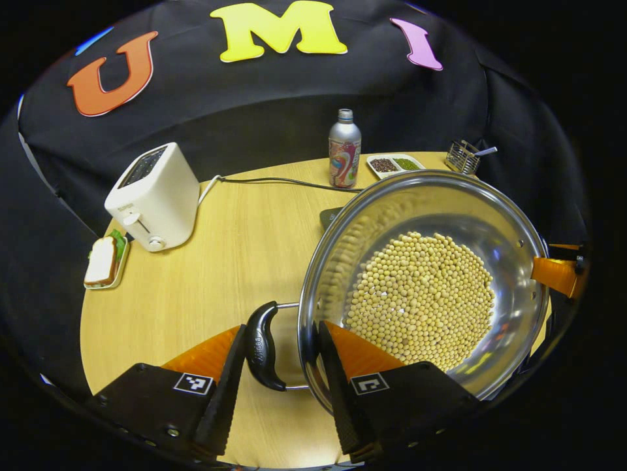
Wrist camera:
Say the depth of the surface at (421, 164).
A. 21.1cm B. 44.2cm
B.
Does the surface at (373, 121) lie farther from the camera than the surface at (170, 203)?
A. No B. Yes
B.
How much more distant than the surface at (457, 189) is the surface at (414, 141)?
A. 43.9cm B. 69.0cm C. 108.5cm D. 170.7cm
A.
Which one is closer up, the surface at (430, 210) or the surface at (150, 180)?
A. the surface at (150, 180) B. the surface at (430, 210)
B.
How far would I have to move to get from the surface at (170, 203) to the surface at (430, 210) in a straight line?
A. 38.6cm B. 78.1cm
A.
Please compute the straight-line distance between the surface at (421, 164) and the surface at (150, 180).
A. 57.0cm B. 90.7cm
A.
